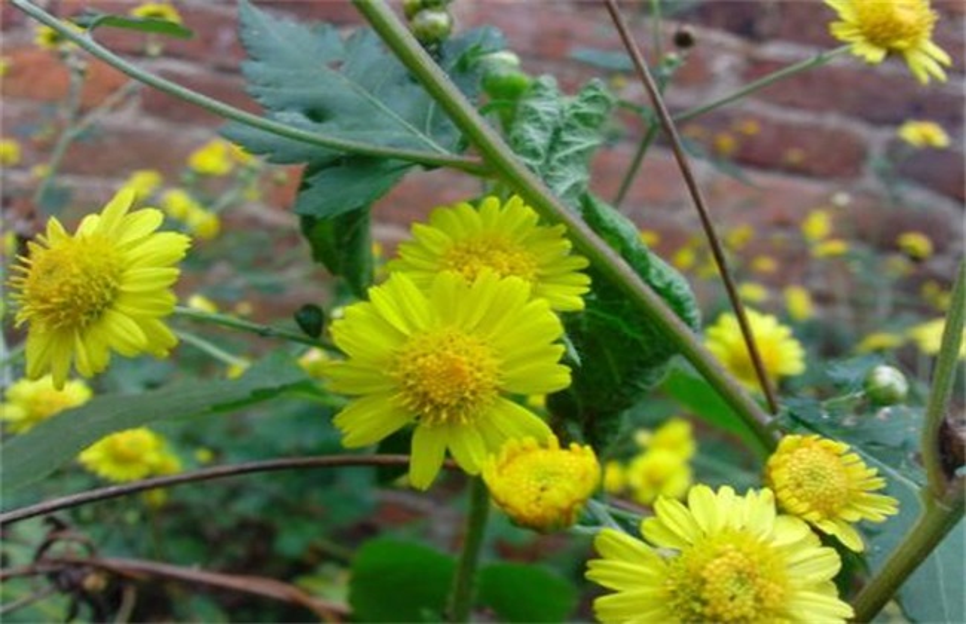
the small yellow blossom at (98, 290) measured width: 0.021 m
the flower disc floret at (446, 366) grasp width: 0.023 m
